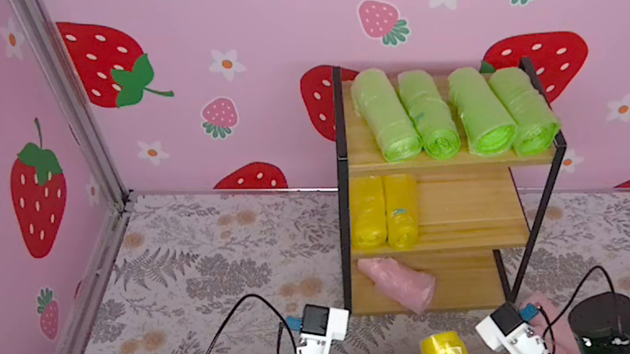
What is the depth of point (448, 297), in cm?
104.9
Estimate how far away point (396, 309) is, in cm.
102.3
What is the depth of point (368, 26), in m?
1.004
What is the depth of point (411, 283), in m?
1.017
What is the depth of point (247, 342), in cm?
101.3
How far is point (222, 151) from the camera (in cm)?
117.4
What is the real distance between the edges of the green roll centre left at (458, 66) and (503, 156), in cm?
15.4
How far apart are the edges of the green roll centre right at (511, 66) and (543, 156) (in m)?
0.151
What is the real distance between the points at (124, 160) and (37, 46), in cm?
27.7
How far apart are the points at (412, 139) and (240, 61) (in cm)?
43.7
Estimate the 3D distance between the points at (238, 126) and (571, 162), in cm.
66.3
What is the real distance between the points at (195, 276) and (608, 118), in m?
0.824
